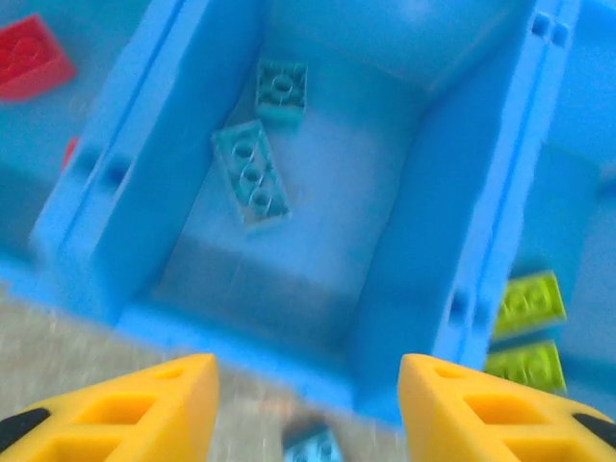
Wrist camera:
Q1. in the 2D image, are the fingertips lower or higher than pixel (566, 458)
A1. higher

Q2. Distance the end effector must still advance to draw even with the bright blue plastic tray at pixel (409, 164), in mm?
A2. 188 mm

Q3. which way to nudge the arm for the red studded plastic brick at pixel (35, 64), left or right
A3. left

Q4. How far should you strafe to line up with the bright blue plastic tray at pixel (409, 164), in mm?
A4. 69 mm right

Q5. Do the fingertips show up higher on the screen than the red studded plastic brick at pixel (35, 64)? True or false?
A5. false

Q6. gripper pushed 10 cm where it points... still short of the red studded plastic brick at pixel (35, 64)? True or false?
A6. true

